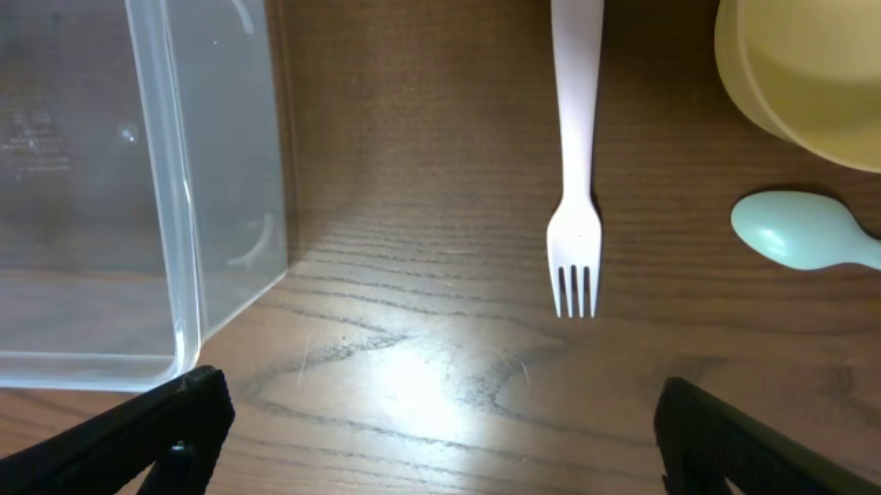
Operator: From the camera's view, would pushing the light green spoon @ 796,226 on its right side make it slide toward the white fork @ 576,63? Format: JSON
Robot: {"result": "yes"}
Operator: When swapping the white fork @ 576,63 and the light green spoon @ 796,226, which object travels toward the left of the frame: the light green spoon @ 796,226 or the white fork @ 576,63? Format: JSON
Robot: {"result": "the light green spoon"}
